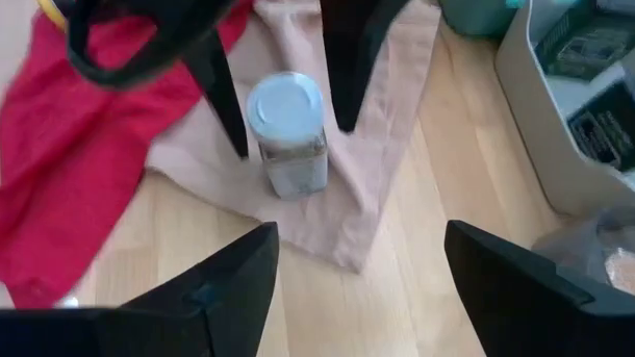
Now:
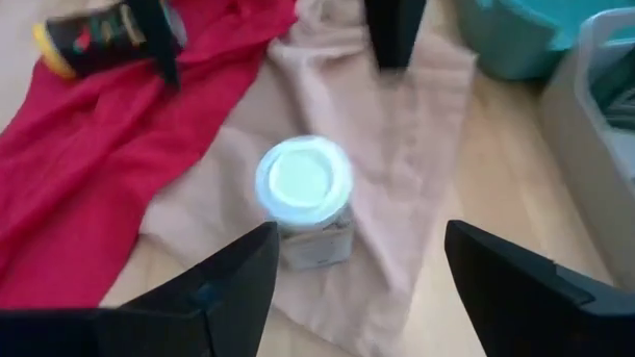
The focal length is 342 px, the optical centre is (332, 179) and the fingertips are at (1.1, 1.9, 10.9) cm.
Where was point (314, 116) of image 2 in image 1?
[297, 65]
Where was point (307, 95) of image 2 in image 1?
[290, 47]
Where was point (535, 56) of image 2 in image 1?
[493, 13]
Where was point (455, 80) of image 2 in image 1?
[423, 34]
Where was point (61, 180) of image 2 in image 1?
[69, 125]
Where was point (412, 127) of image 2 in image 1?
[384, 76]
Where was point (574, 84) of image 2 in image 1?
[524, 37]
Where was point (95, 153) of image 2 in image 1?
[98, 100]
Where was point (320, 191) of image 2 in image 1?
[299, 114]
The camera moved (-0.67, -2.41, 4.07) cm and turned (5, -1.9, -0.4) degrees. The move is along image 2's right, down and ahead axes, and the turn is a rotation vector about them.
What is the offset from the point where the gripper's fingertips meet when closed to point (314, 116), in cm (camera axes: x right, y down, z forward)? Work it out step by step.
In image 1: (297, 65)
Lens distortion: small
Without the rotation = (297, 65) rotated by (-5, 1.9, 0.4) degrees = (310, 97)
Disparity in y = 97 - 116 = -19 px
Pixels from centre = 97 - 179 = -82 px
Depth = (focal length × move down - pixels from centre × move ahead) / disparity = (342 × (-2.41) - (-82) × 4.07) / (-19) = (-824.22 - (-333.74)) / (-19) = -490.48 / (-19) = 25.8 cm
Right of the camera = (x - centre x) × depth / focal length = (314 - 332) × 25.8 / 342 = -1.4 cm
Down from the camera = (y - centre y) × depth / focal length = (116 - 179) × 25.8 / 342 = -4.8 cm
Offset = (right, down, depth) - fingertips = (-1.4, -4.8, 25.8) - (1.1, 1.9, 10.9) = (-2.5, -6.7, 14.9) cm
Would closing now pinch that exact spot? no
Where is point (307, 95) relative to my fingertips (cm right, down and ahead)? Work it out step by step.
In image 1: (290, 47)
Lens distortion: small
Without the rotation = (290, 47) rotated by (-5, 1.9, 0.4) degrees = (303, 80)
Disparity in y = 80 - 95 = -15 px
Pixels from centre = 80 - 179 = -99 px
Depth = (focal length × move down - pixels from centre × move ahead) / disparity = (342 × (-2.41) - (-99) × 4.07) / (-15) = (-824.22 - (-402.93)) / (-15) = -421.29 / (-15) = 28.1 cm
Right of the camera = (x - centre x) × depth / focal length = (307 - 332) × 28.1 / 342 = -2.1 cm
Down from the camera = (y - centre y) × depth / focal length = (95 - 179) × 28.1 / 342 = -6.9 cm
Offset = (right, down, depth) - fingertips = (-2.1, -6.9, 28.1) - (1.1, 1.9, 10.9) = (-3.2, -8.8, 17.2) cm
Would closing now pinch that exact spot? no
